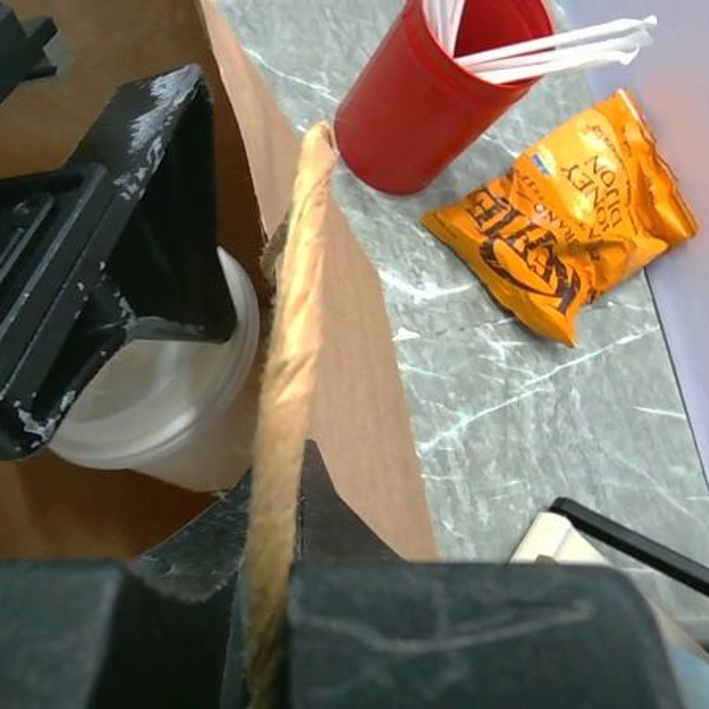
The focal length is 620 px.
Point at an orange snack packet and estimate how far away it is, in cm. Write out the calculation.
Pixel: (589, 206)
Edge pixels: (523, 153), (611, 287)
Apparent span = sqrt((611 - 523)^2 + (287 - 153)^2) = 160 px
Physical span: about 14.7 cm
Distance = focal length * physical span / apparent span = 620 * 14.7 / 160 = 57.0 cm
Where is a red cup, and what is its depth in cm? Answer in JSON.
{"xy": [417, 109], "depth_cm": 44.2}
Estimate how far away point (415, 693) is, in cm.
3.0
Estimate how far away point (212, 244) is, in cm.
16.9
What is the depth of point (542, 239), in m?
0.521
